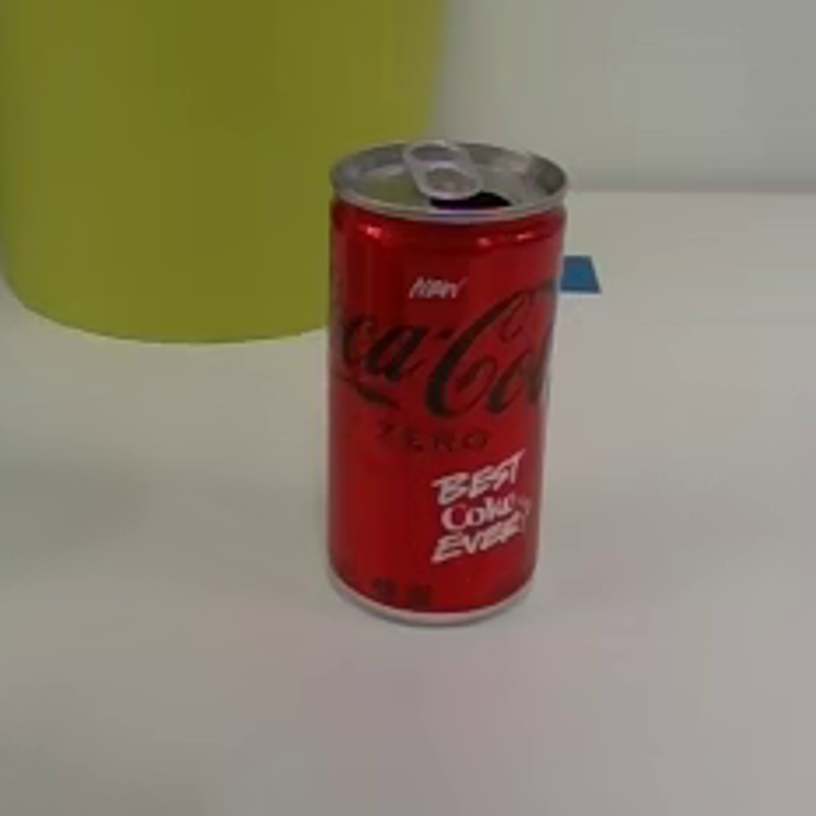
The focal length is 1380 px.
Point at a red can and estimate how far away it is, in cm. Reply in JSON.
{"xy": [443, 323], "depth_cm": 28.8}
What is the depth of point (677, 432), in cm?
42.0
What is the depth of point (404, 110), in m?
0.47
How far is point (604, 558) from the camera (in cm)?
35.8
